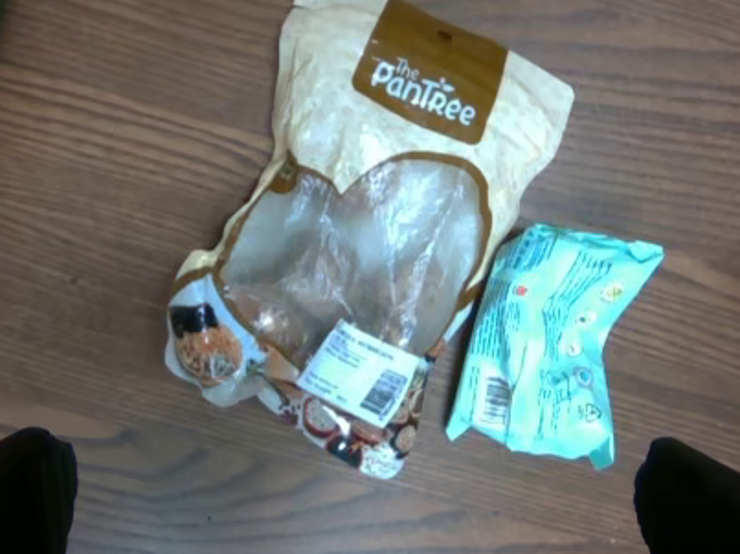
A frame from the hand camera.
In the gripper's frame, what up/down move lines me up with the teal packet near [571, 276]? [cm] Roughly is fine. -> Move 6 cm down.
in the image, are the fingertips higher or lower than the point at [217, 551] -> In the image, the fingertips appear higher than the point at [217, 551].
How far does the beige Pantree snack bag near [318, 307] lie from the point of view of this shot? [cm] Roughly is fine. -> 28 cm, roughly.
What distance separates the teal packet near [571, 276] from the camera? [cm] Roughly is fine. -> The teal packet sits about 29 cm away.
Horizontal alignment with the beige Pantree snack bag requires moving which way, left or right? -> left
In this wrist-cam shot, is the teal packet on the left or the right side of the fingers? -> The answer is right.
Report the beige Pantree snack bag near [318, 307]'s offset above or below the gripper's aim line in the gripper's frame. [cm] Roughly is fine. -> Go 7 cm down.
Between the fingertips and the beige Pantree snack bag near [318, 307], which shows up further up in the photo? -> The beige Pantree snack bag near [318, 307] is further up in the photo.
